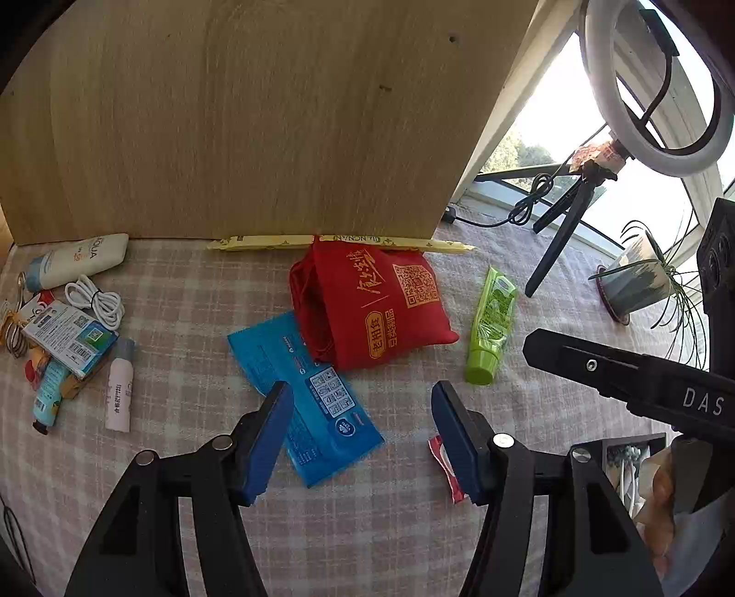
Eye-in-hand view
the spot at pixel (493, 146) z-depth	264 millimetres
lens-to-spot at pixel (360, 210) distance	222 millimetres
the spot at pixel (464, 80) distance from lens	137 millimetres
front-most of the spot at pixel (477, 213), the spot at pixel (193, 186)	The spot at pixel (193, 186)
